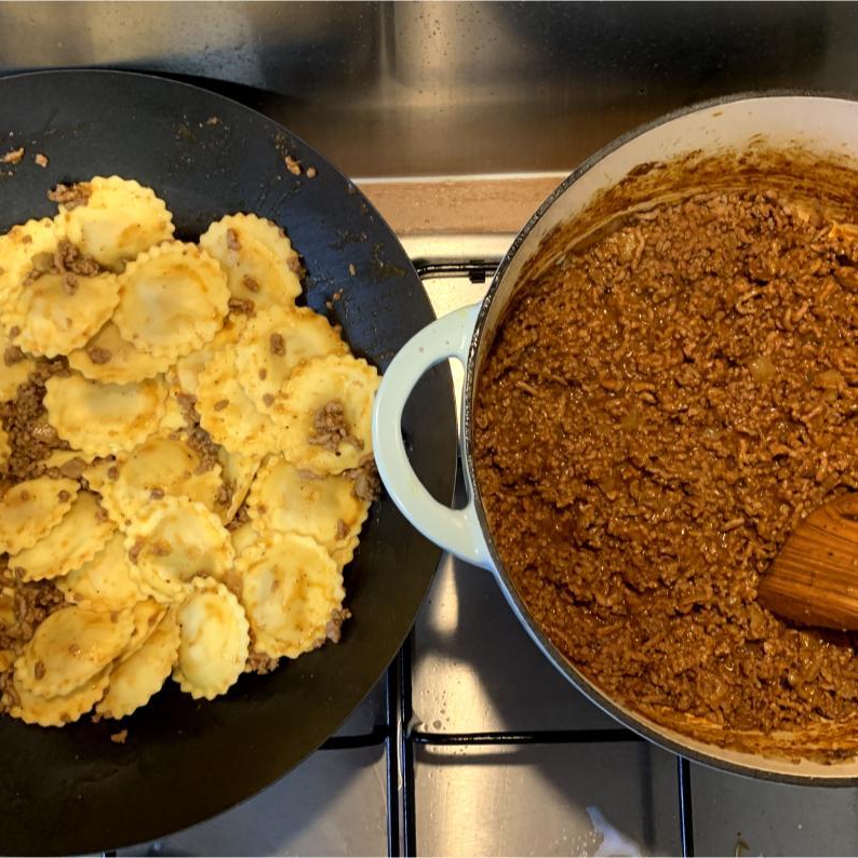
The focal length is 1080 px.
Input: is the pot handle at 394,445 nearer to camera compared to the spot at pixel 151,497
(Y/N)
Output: Y
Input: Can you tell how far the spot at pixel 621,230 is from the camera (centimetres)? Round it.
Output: Maybe 51cm.
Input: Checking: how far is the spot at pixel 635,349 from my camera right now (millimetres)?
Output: Depth: 501mm.
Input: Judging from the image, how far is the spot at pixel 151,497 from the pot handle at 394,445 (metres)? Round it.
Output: Roughly 0.19m.
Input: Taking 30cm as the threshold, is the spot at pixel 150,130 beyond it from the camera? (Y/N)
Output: Y
